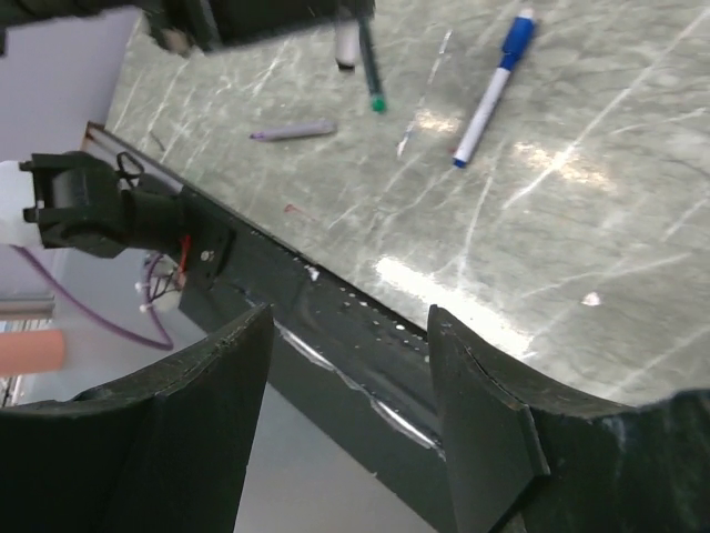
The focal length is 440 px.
how far forward must the claw go to be level with the dark green pen @ (378, 102)
248mm forward.

Is the separation between the blue cap @ (521, 32) and the tool tip below 600mm? True or false?
True

Looking at the gripper, is the dark green pen @ (378, 102) off to its left or its right?
My answer: right.

